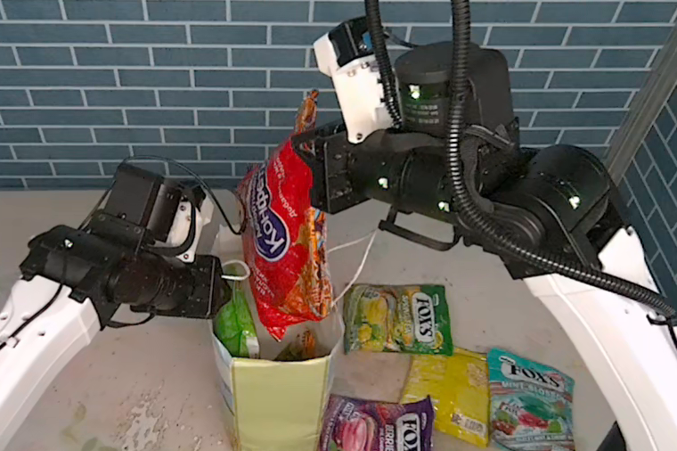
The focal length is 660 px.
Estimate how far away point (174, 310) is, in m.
0.69
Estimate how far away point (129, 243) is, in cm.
58.4
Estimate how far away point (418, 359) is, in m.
0.99
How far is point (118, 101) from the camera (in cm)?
111.4
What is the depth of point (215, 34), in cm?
102.0
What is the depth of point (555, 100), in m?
1.12
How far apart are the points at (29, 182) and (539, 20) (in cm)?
93.4
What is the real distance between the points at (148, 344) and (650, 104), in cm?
92.3
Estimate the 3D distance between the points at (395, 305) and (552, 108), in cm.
45.1
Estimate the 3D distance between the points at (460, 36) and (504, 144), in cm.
9.2
